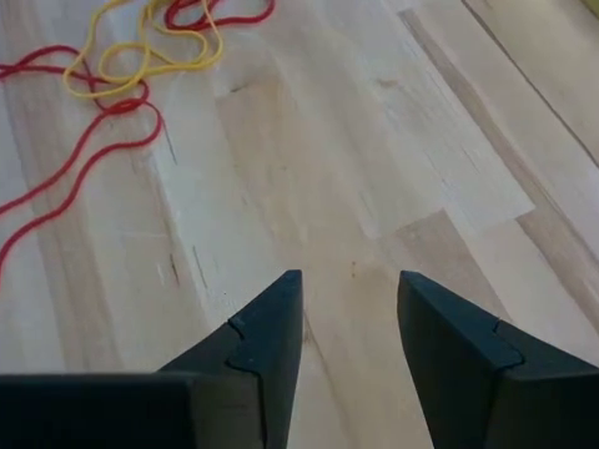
how far past the point at [353, 212] is the point at [15, 135], depth-wise
Report lengths in mm. No need to be exact. Answer in a sentence.
The distance from the camera to the point at [15, 135] exceeds that to the point at [353, 212] by 39mm.
Tell me how far into the scene the point at [278, 211] sits, measured from the camera. Report lengths in mm. No need to be exact. Answer in a sentence.
Relative to the camera, the point at [278, 211] sits at a depth of 220mm.
Estimate the distance from the camera to the point at [258, 243]. Report lengths in mm. No need to be exact. Answer in a sentence.
The estimated depth of the point at [258, 243] from the camera is 214mm.
